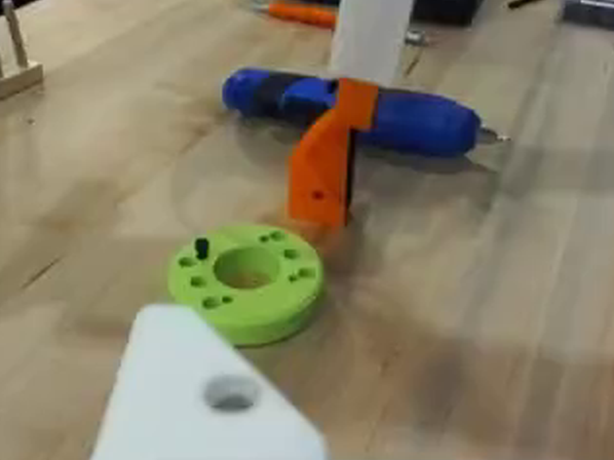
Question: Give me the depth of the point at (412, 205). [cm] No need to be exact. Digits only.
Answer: 50

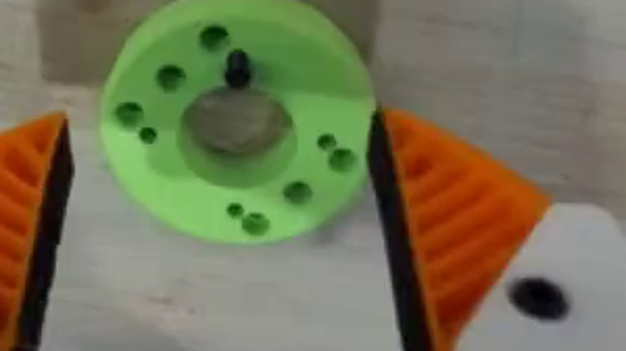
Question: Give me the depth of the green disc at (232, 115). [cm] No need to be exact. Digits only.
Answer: 26

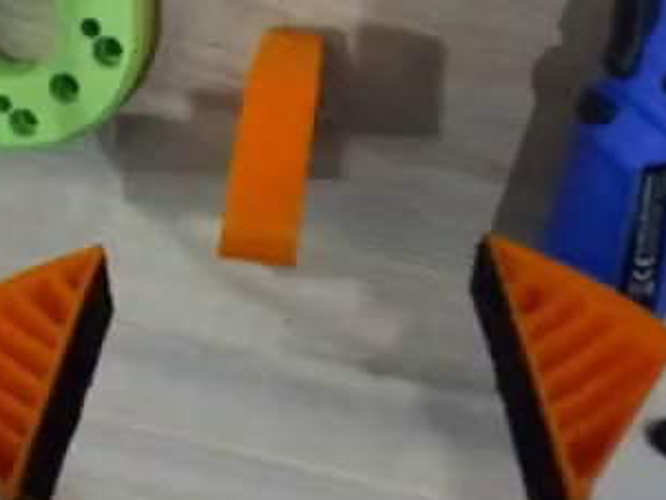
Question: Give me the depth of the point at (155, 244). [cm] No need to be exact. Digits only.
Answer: 30

